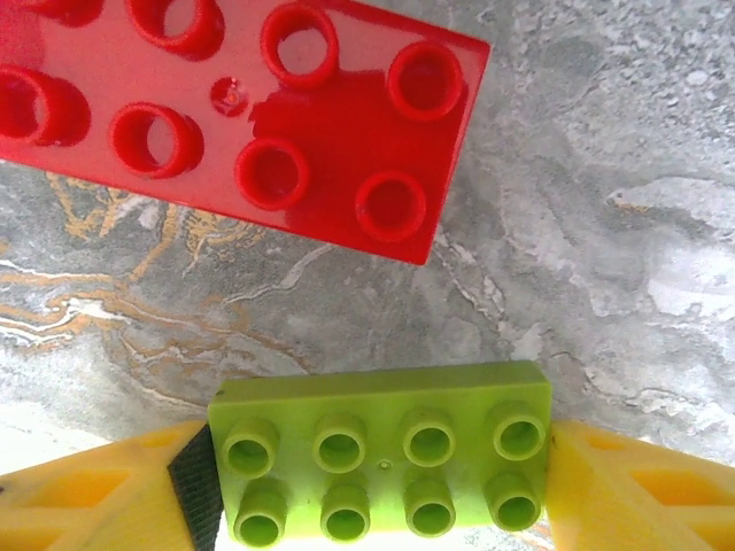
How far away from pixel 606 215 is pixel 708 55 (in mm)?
31

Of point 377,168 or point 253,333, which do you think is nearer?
point 377,168

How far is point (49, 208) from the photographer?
8.0 centimetres

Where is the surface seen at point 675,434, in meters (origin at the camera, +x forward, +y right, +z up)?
(0.097, 0.066, -0.034)

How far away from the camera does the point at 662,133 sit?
0.263ft

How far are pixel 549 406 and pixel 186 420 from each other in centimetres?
7.2

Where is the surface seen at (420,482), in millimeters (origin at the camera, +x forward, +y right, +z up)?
(86, 9, -39)

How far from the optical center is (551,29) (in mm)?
75

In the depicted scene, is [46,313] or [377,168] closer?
[377,168]

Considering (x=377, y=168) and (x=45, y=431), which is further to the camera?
(x=45, y=431)

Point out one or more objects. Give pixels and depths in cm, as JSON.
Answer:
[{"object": "red brick", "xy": [252, 116], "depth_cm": 5.9}, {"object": "green brick", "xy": [385, 459], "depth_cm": 8.5}]

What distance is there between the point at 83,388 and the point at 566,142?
10.4cm

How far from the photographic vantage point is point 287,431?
8.4cm

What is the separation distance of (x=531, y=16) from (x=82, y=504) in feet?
0.345

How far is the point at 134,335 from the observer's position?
0.087 m

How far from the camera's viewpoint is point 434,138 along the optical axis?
6.0cm

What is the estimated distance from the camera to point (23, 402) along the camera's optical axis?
90mm

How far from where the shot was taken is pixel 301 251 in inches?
3.30
